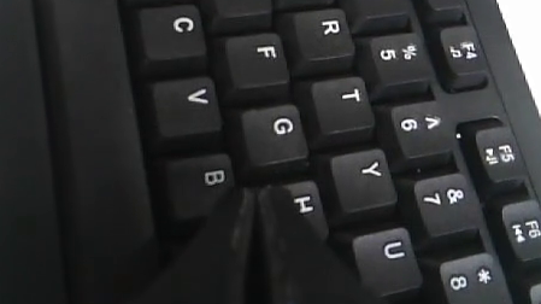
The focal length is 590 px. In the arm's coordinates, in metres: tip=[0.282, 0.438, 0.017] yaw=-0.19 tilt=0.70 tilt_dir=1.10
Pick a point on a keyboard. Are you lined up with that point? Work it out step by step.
Keyboard: at (193, 16)
Going straight down, the gripper lands at: (247, 262)
Offset right in the picture ≈ -0.013 m
Offset up in the picture ≈ 0.057 m
Picture right, in the arm's axes = (cos(yaw), sin(yaw)) = (cos(-0.19), sin(-0.19)) = (0.982, -0.189)
Picture up, in the arm's axes = (-sin(yaw), cos(yaw)) = (0.189, 0.982)
Move = offset right × picture right + offset up × picture up = -0.013 × (0.982, -0.189) + 0.057 × (0.189, 0.982) = (-0.002, 0.058) m
New position = tip + move = (0.282, 0.438) + (-0.002, 0.058) = (0.280, 0.496) m
Distance to move = √((-0.002)² + 0.058²) = 0.058 m
Lined up (within 0.02 m)? 0.058 ≥ 0.02, so no
